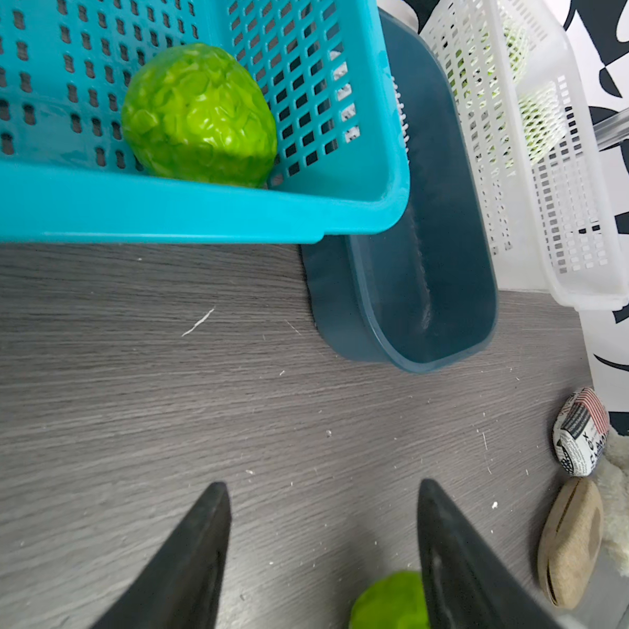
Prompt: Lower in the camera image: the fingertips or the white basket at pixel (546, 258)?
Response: In the camera image, the fingertips appear lower than the white basket at pixel (546, 258).

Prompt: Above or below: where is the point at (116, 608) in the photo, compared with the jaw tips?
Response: In the photo, the point at (116, 608) is below the jaw tips.

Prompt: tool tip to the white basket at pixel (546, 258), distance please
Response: Something like 26.2 cm.

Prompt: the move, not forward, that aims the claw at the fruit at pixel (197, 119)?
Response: Shift 5.1 cm to the left and 8.6 cm up.

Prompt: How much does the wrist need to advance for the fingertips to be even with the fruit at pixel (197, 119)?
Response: Looks like 10.6 cm.

